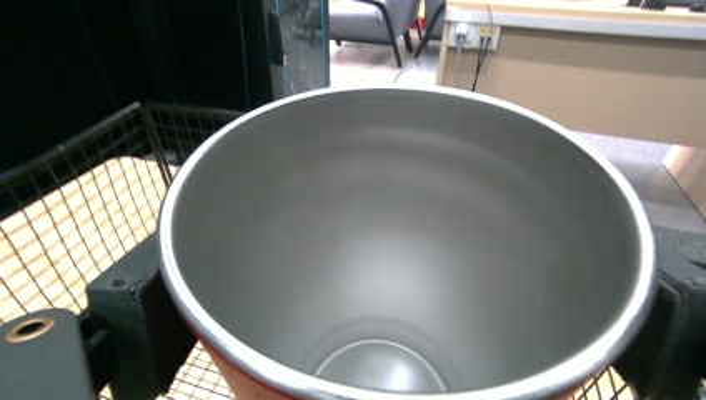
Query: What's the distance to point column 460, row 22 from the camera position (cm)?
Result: 128.6
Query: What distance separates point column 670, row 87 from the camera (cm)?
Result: 125.9
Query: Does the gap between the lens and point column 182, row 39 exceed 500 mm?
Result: yes
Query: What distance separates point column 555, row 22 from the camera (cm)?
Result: 122.0
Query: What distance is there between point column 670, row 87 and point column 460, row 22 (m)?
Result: 0.766
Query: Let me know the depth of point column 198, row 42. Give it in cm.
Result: 123.0
